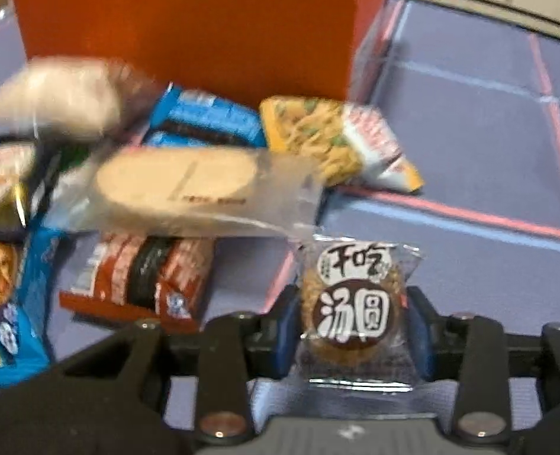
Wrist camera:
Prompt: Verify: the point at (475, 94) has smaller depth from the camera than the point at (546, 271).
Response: No

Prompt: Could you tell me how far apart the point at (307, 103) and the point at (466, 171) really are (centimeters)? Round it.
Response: Estimated: 11 cm.

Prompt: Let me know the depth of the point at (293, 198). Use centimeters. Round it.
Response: Close to 20 cm.

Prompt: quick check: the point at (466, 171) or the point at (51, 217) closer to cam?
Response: Closer: the point at (51, 217)

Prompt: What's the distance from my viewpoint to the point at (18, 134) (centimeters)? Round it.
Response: I'd estimate 22 cm.

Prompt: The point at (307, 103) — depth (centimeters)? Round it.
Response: 25 cm, roughly.

